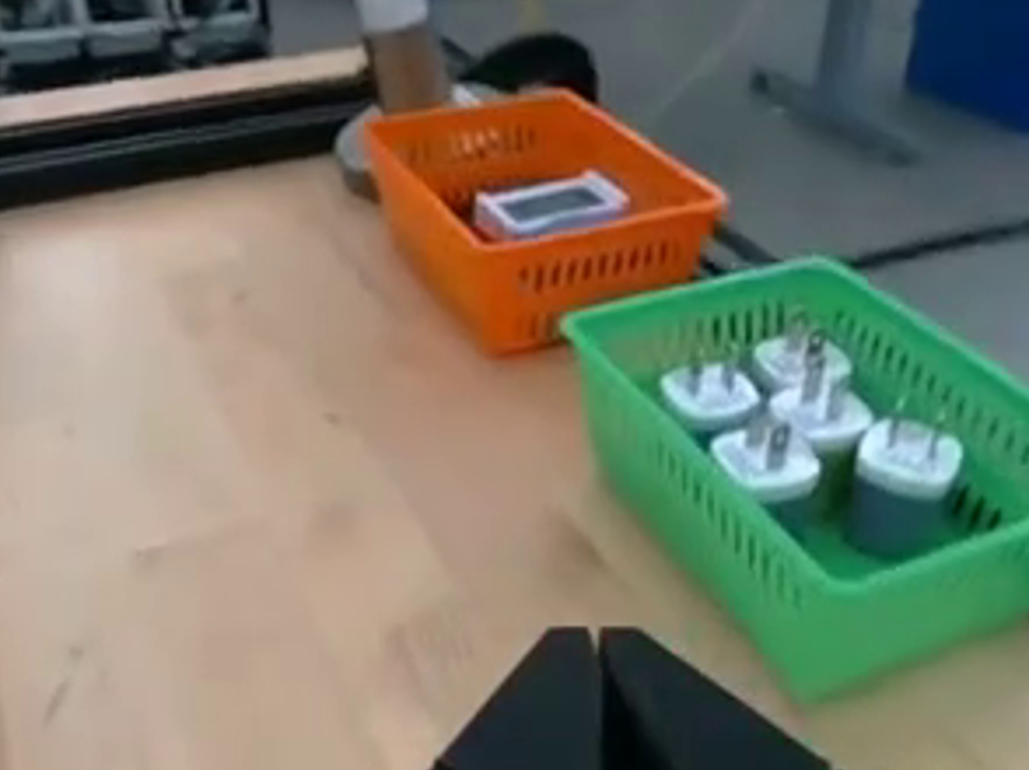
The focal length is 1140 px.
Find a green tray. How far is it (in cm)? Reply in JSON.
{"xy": [845, 614], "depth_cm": 29.2}
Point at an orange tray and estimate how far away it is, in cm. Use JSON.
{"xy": [463, 152], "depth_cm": 56.1}
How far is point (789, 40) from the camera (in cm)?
361.4
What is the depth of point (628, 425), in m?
0.366
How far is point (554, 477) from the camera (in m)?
0.409
